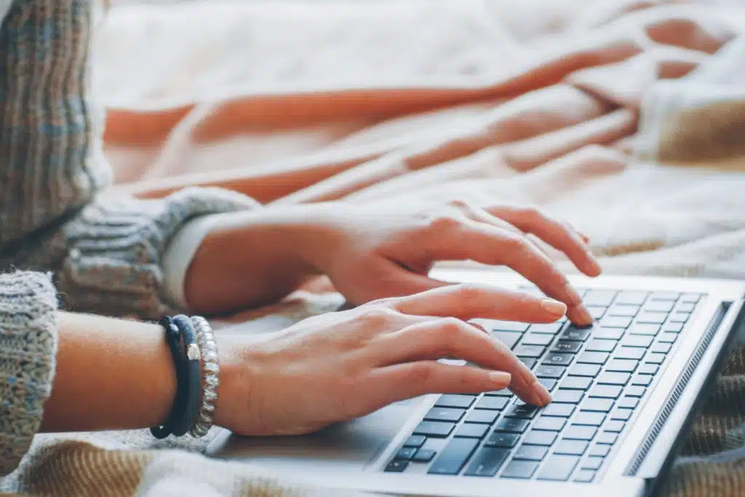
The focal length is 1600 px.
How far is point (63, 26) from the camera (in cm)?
109.2
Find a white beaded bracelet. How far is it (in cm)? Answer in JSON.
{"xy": [207, 375], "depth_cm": 84.9}
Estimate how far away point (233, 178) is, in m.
1.28
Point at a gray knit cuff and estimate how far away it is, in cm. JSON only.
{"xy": [131, 250], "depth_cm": 107.7}
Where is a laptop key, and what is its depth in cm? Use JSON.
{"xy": [454, 456], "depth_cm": 78.7}
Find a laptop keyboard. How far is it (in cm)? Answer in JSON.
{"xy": [575, 385], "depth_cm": 85.4}
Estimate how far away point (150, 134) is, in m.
1.43
